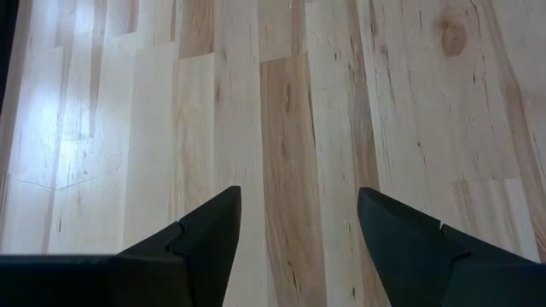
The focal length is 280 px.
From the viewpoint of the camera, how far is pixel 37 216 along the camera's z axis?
27.6 centimetres

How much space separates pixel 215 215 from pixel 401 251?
0.052 m

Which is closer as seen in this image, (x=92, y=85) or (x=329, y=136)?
(x=329, y=136)

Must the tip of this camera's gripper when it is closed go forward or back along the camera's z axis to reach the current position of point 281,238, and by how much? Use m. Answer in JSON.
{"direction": "forward", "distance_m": 0.100}

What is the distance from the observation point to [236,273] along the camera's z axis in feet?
0.700

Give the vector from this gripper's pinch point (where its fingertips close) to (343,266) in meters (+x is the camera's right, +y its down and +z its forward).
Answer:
(0.038, 0.059, 0.085)

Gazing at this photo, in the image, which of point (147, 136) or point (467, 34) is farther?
point (147, 136)

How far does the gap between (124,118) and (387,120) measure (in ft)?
0.792

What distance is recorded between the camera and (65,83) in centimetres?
30.3

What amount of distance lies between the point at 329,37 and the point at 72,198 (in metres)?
0.285

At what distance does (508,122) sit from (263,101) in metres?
0.178

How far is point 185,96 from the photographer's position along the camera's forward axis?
0.258 m

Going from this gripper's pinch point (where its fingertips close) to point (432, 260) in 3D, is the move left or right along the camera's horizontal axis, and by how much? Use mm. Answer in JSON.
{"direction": "right", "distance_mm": 26}

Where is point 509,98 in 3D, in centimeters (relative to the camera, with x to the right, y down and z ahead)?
(16.2, -4.0, 18.8)

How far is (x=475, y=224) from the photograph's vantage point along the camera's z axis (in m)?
0.179

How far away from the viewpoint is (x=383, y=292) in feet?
0.608

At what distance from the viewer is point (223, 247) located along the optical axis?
0.084 m

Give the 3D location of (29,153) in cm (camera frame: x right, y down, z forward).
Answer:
(-26.5, -0.3, 29.6)

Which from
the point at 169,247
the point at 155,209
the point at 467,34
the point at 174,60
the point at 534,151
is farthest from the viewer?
the point at 174,60

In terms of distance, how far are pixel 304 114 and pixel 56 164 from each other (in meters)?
0.259

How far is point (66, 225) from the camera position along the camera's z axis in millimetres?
264

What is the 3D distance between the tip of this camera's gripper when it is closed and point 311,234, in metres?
0.104

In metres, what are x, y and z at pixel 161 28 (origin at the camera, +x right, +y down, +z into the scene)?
(-0.116, -0.131, 0.282)

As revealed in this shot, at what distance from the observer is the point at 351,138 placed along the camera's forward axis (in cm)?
21.1

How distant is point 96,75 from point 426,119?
1.051 ft

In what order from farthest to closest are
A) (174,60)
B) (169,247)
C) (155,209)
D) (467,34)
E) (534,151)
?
1. (174,60)
2. (155,209)
3. (467,34)
4. (534,151)
5. (169,247)

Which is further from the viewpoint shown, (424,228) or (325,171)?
(325,171)
